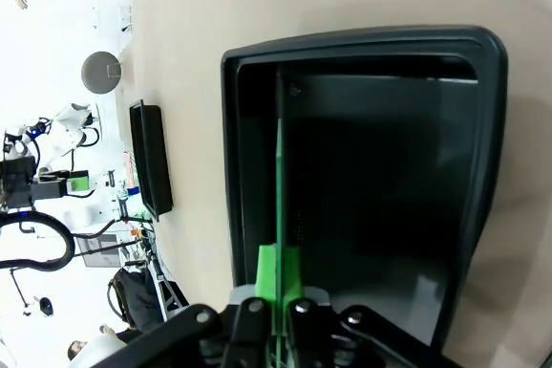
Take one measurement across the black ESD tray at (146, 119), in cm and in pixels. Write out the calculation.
Physical size ~ 17.4 cm
Edge pixels: (143, 100), (158, 216)
Size in pixels = sqrt((158 - 143)**2 + (216 - 100)**2) = 117 px
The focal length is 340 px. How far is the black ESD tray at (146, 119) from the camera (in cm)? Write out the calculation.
Depth = focal length * physical size / size in pixels = 340 * 17.4 / 117 = 50.6 cm
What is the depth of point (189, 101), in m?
0.362
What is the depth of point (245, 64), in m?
0.161
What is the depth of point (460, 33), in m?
0.072
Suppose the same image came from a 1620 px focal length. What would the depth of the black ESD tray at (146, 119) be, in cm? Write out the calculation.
Depth = focal length * physical size / size in pixels = 1620 * 17.4 / 117 = 240.9 cm
